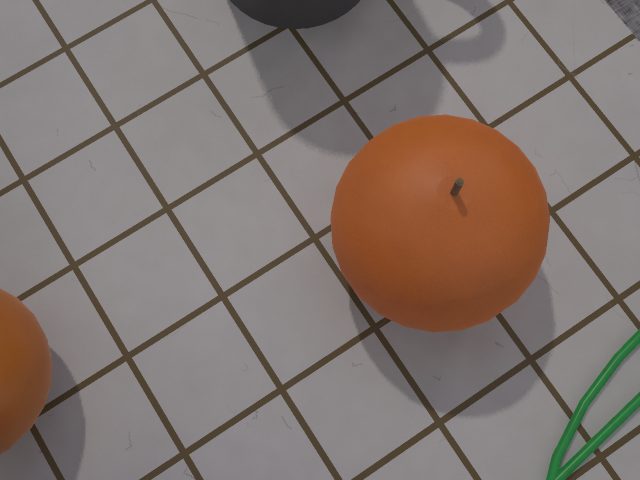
Compared with pixel <562, 453>, is pixel <491, 292> farther from the camera? Yes or no? No
Is it pixel <406, 154> or pixel <106, 171> that's closer to the camera? Of pixel <406, 154> and pixel <106, 171>, nearest the camera position is pixel <406, 154>.
Now determine: pixel <460, 155> or pixel <623, 99>, which is farther from the camera? Seen from the camera, of pixel <460, 155> and pixel <623, 99> the further one is pixel <623, 99>.
Measure the straight-line distance from pixel <623, 99> to pixel <603, 174>. The estimated distance from pixel <603, 174> to pixel <623, 99> is 1.4 inches.
What's the distance from my viewpoint to pixel <603, 174>? Pixel <603, 174> sits 12.3 inches from the camera.
How long would a straight line from pixel <491, 292> to pixel <406, 154> be? Straight-line distance, pixel <491, 292> to pixel <406, 154>: 2.0 inches.
